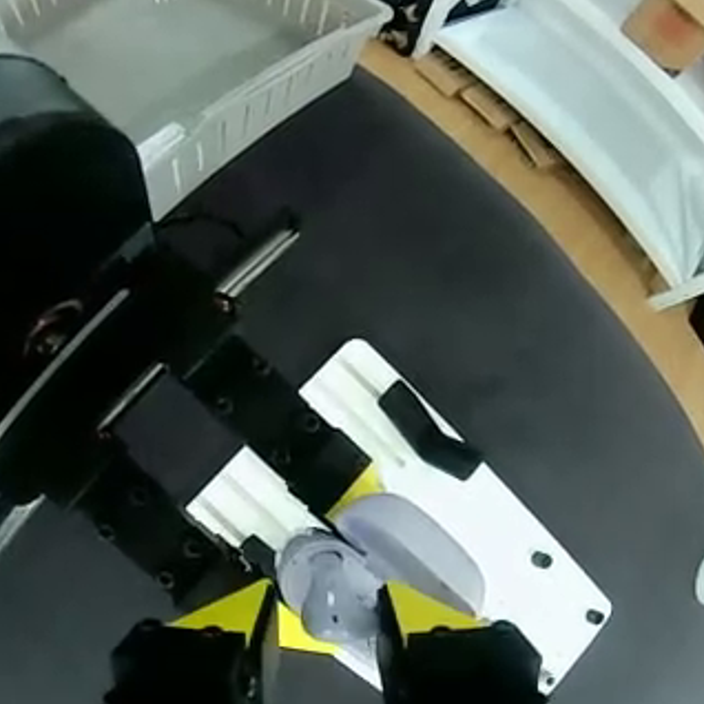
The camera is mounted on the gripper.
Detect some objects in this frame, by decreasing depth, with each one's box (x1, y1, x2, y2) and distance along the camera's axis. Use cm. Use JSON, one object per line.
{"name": "cardboard box", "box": [509, 120, 562, 170], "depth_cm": 119.8}
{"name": "cardboard box", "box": [458, 82, 518, 133], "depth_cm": 118.4}
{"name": "cardboard box", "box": [416, 51, 476, 97], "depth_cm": 118.1}

